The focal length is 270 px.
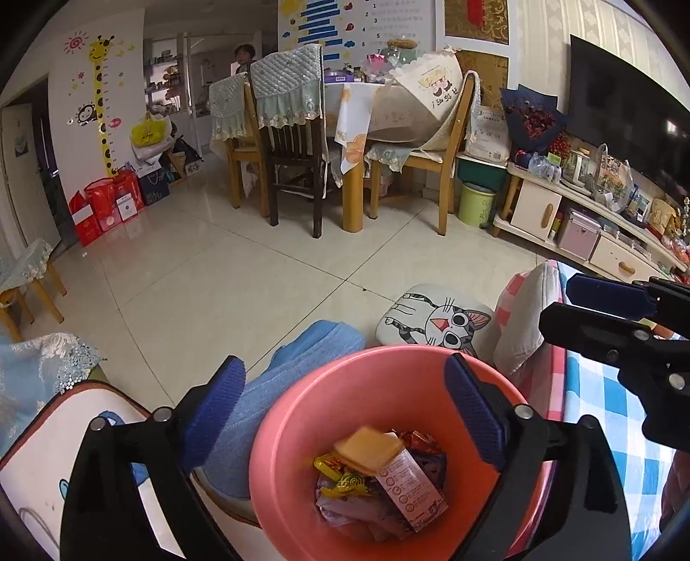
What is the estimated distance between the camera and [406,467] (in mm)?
256

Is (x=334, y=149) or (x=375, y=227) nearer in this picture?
(x=334, y=149)

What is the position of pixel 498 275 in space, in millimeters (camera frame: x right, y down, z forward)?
(737, -51, 1140)

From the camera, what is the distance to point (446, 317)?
57.9 cm

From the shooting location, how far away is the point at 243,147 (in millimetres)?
1458

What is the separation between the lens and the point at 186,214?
1718 millimetres

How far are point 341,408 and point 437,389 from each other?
100mm

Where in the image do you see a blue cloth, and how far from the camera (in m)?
(302, 354), 0.267 m

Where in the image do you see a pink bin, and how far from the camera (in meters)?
(328, 406), 0.227 meters

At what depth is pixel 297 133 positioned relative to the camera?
1.054 meters

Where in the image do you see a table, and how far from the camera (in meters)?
[345,129], 0.983 meters

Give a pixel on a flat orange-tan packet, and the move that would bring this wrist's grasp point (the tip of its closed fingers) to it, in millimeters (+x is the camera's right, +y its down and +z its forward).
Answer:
(367,447), offset (22, 141, 120)

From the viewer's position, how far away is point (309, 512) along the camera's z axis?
0.744 ft

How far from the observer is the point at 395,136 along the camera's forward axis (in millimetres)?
1182

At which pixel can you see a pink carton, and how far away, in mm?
[410,483], 240 mm

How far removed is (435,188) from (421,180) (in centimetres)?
12.6

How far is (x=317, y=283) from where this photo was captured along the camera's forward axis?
1097 millimetres

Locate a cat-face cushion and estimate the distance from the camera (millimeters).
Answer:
(436,319), 575 millimeters

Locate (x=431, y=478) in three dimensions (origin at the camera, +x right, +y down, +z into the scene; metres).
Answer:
(0.115, 0.262, 0.277)

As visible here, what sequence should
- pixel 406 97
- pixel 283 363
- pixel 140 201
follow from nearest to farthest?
pixel 283 363 < pixel 406 97 < pixel 140 201

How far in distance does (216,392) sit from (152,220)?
2.343 m

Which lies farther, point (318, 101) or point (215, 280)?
point (215, 280)

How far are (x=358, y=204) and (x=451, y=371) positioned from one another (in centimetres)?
130.1
